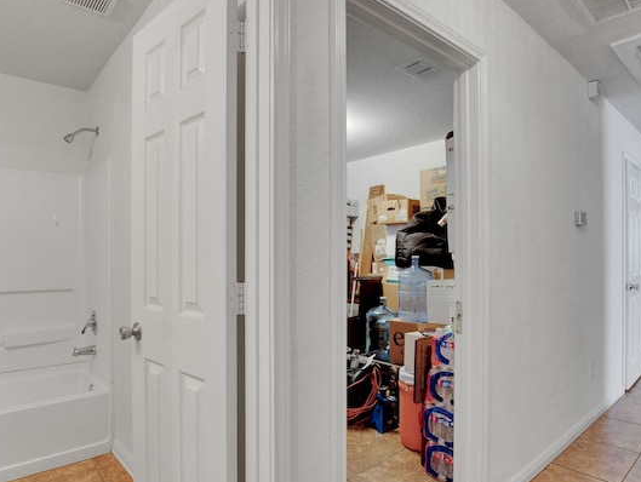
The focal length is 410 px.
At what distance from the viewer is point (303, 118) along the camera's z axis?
119 centimetres

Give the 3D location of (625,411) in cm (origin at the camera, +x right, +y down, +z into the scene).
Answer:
(231, 129, 307)

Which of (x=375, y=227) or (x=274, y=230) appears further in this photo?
(x=375, y=227)

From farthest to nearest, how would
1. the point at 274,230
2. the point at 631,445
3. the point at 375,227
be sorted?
the point at 375,227 > the point at 631,445 > the point at 274,230

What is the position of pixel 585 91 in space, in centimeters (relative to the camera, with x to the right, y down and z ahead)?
(184, -103, 291)

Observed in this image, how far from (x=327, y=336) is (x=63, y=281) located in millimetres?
2746

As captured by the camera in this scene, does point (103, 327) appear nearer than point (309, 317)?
No

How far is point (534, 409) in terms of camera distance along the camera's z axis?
2.19 meters

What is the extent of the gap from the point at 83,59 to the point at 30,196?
1.05 m

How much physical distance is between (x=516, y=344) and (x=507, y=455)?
54 cm

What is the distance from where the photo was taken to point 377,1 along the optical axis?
56.6 inches

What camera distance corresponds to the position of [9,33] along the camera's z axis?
2.43 metres

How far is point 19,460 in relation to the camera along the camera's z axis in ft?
7.40

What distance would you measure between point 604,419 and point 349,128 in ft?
10.2

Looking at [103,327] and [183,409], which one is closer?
[183,409]

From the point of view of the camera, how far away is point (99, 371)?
2.84 meters

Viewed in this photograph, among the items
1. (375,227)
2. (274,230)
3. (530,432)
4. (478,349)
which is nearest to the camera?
(274,230)

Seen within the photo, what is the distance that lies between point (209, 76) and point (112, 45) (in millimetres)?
1780

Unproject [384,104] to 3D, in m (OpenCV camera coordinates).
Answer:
(0.51, -1.08, 3.33)

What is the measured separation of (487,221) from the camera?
1.85 metres

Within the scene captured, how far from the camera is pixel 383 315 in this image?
3736 mm

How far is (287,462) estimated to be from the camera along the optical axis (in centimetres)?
111

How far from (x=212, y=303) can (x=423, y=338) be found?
159cm
